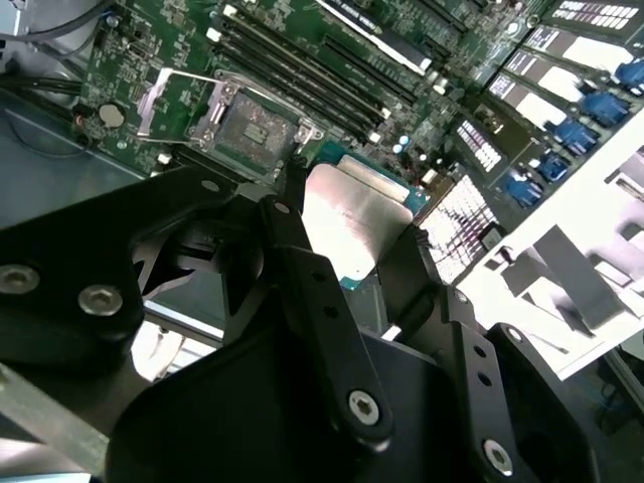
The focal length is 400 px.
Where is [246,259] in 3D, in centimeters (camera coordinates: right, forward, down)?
(-2.0, 10.7, 0.5)

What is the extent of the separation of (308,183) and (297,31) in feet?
0.728

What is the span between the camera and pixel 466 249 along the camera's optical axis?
0.886ft

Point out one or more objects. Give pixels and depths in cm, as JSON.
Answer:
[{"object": "cpu", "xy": [352, 215], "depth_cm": 14.7}]

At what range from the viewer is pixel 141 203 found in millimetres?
88

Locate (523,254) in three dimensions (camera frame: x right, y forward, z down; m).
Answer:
(0.225, 0.438, 0.016)

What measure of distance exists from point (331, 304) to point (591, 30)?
27.8cm

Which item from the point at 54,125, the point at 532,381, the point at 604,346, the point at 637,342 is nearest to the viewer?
the point at 532,381

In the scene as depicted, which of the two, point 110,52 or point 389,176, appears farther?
point 110,52

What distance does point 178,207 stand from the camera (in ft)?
0.305

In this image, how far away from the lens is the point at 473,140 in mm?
305

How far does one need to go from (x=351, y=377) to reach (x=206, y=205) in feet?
0.186

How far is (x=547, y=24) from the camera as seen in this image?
0.296 meters

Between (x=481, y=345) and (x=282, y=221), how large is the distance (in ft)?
0.189

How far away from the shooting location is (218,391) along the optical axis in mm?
63

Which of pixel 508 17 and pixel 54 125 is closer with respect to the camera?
pixel 508 17

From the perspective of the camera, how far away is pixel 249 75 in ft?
1.068

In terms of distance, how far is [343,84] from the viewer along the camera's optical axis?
32.7 cm
